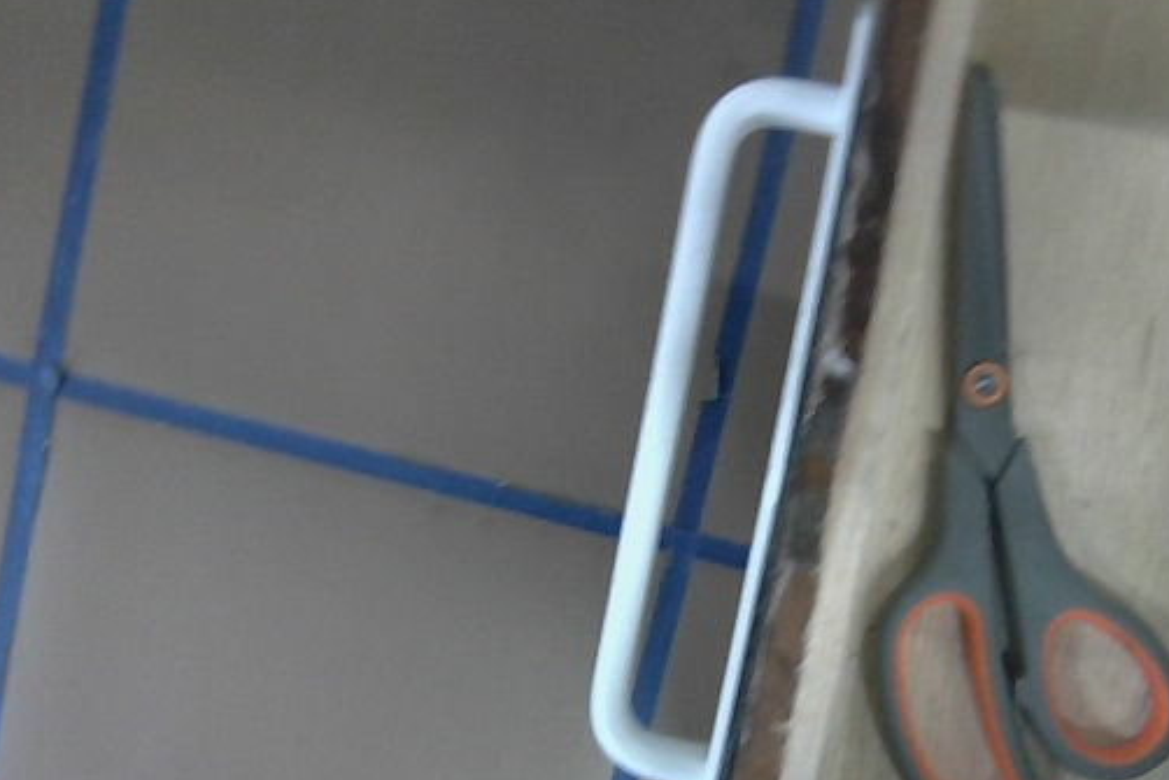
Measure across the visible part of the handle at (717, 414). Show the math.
Actual size ≈ 16.6 cm
Edge pixels: (645, 778), (784, 77)
Size in pixels = √((784 - 645)² + (778 - 77)²) = 715 px
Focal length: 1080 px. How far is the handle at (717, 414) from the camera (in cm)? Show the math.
Depth = focal length · actual size / size in pixels = 1080 · 16.6 / 715 = 25.1 cm
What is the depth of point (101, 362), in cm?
39.2
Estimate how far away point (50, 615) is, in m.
0.402
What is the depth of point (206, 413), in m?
0.395
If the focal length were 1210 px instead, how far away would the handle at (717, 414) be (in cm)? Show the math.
Depth = focal length · actual size / size in pixels = 1210 · 16.6 / 715 = 28.1 cm
